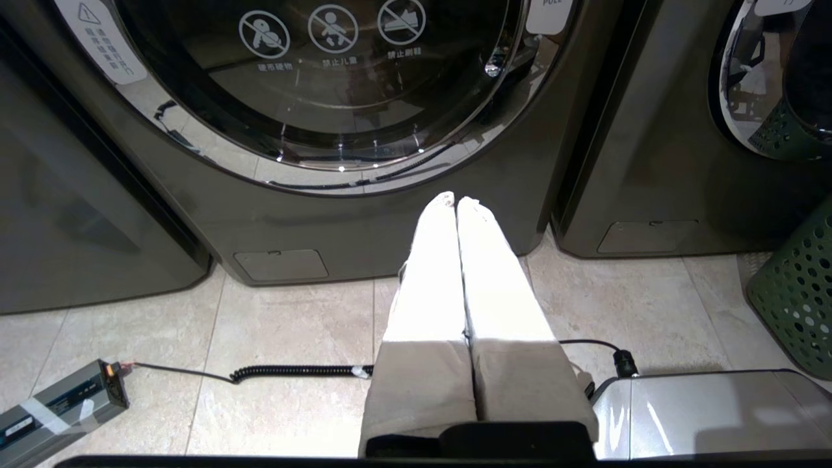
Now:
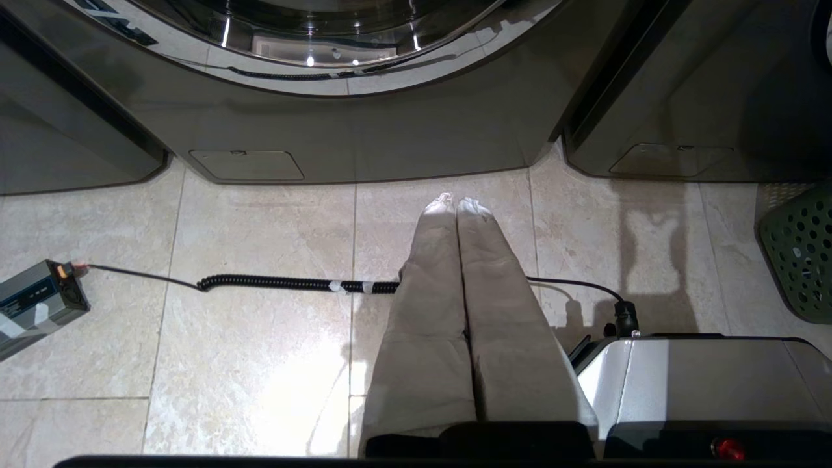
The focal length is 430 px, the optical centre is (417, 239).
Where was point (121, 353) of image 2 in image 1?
[154, 449]
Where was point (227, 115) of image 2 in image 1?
[269, 218]
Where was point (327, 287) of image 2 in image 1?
[350, 372]
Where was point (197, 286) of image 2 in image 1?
[230, 378]
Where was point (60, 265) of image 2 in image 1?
[108, 364]
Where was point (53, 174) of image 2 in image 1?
[115, 284]
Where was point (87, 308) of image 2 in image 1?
[126, 405]
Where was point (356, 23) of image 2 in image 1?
[375, 139]
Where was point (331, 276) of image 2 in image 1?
[353, 362]
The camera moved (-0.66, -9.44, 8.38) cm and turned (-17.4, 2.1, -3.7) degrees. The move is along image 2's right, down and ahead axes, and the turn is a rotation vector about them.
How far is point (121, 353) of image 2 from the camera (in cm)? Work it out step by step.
Match in image 1: (154, 449)
Lens distortion: small
With the camera's turn undone = (154, 449) rotated by (17.4, -2.1, 3.7) degrees = (148, 291)
Shift in y = 291 - 353 = -62 px
Pixels from centre = 291 - 239 = 52 px
Depth = (focal length * move down - pixels from centre * move ahead) / shift = (430 * (-9.44) - 52 * 8.38) / (-62) = (-4059.2 - 435.76) / (-62) = -4494.96 / (-62) = 72.5 cm
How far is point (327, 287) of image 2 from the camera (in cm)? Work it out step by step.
Match in image 1: (350, 372)
Lens distortion: small
With the camera's turn undone = (350, 372) rotated by (17.4, -2.1, 3.7) degrees = (333, 233)
Shift in y = 233 - 287 = -54 px
Pixels from centre = 233 - 239 = -6 px
Depth = (focal length * move down - pixels from centre * move ahead) / shift = (430 * (-9.44) - (-6) * 8.38) / (-54) = (-4059.2 - (-50.28)) / (-54) = -4008.92 / (-54) = 74.2 cm
